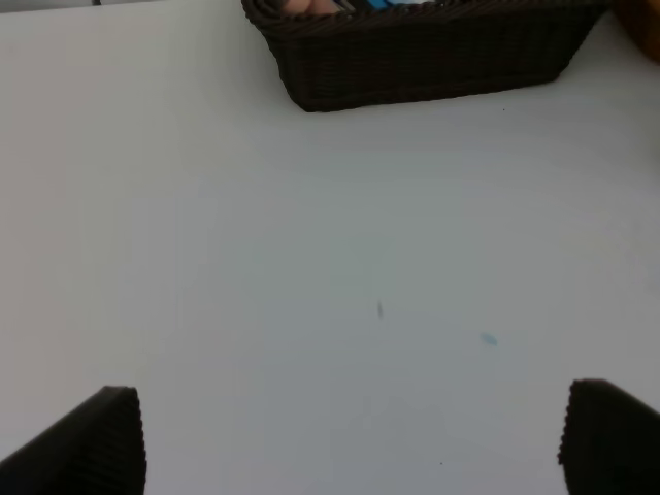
Robot, how far are your fingertips from the dark brown basket seen at column 424, row 62?
35.5 centimeters

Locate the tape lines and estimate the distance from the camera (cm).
no tape lines visible

